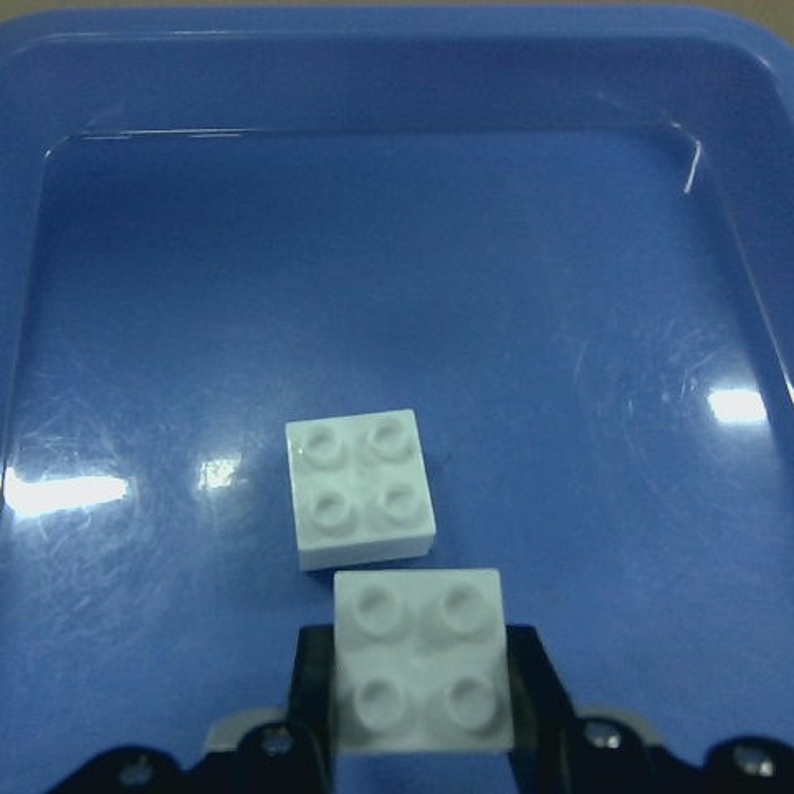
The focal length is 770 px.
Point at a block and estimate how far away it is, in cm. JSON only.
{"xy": [420, 652], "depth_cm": 14.3}
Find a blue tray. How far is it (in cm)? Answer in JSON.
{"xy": [576, 235], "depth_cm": 24.1}
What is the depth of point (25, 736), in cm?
17.1
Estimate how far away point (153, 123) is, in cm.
25.0
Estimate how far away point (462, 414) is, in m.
0.211
